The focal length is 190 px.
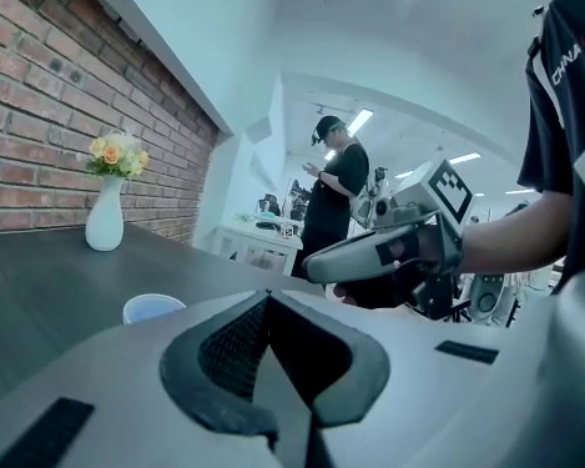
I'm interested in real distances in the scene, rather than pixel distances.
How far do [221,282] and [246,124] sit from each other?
1.215 m

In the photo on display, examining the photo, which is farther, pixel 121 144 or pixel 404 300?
pixel 121 144

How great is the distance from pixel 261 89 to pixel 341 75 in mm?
719

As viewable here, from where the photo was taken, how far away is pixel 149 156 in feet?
2.095

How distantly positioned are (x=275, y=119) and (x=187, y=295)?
161.2 centimetres

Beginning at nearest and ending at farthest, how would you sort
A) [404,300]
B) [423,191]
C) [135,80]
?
[423,191] → [404,300] → [135,80]

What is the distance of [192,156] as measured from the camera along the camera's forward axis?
3.259 feet

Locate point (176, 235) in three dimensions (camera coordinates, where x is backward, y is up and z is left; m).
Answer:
(-1.072, -0.029, 0.733)

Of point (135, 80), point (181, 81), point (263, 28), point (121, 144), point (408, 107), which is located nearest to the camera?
point (121, 144)

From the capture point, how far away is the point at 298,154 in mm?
4877

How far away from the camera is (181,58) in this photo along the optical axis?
43.3 centimetres

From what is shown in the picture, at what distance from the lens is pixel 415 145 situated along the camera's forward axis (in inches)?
145.31

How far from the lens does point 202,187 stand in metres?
1.254

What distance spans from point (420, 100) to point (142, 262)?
2239 millimetres

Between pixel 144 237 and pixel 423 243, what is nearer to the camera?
pixel 423 243

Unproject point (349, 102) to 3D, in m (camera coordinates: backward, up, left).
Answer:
(-2.868, 2.325, -1.114)

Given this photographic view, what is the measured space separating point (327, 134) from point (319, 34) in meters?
1.097

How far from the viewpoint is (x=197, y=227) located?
51.37 inches

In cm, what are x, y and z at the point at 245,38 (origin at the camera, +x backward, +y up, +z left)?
(-80.1, 127.3, 27.9)

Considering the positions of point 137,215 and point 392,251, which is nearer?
point 392,251

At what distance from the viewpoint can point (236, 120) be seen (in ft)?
3.851

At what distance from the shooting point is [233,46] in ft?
2.406

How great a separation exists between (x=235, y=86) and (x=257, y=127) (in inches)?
15.56
